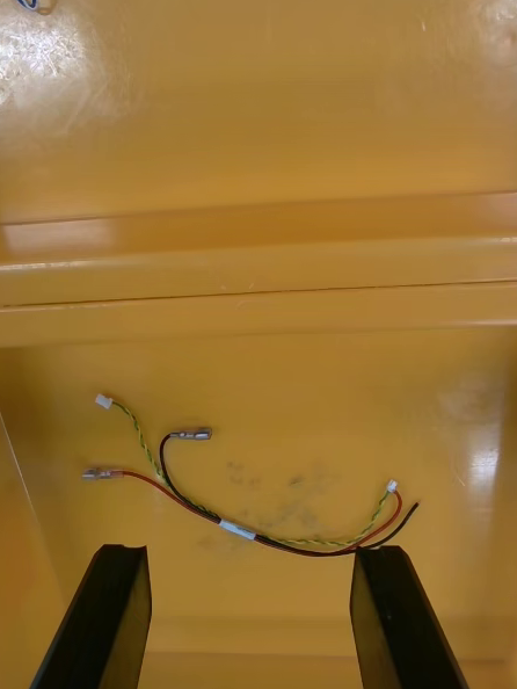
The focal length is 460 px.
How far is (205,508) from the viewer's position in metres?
0.269

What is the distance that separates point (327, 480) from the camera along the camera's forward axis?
25.7 cm

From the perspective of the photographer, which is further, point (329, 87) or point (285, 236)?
point (329, 87)

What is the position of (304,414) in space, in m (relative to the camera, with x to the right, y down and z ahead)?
(0.024, 0.037, 0.241)

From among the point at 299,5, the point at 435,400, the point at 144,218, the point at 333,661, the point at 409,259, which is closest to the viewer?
the point at 409,259

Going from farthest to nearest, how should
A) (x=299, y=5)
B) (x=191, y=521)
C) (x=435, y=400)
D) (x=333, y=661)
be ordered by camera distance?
1. (x=333, y=661)
2. (x=191, y=521)
3. (x=435, y=400)
4. (x=299, y=5)

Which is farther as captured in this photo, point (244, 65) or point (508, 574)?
point (508, 574)

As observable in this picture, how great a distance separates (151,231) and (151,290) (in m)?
0.036

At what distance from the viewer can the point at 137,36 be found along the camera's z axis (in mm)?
174

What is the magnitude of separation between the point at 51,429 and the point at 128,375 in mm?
59

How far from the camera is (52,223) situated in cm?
20.5

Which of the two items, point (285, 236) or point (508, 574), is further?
point (508, 574)

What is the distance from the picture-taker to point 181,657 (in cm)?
32.5

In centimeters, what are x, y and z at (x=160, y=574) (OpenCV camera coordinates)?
(-6.3, 14.8, 29.4)

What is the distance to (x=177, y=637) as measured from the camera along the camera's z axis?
31.9 centimetres

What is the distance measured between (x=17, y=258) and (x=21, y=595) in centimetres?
22.0

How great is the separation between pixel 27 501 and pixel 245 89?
0.256 meters

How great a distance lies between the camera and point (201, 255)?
5.72 inches

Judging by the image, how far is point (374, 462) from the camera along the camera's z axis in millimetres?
251

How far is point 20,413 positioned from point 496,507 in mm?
272

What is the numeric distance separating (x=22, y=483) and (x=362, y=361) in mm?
209

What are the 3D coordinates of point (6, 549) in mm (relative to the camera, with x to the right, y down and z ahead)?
(-143, 116, 256)

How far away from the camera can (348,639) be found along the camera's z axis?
0.310m
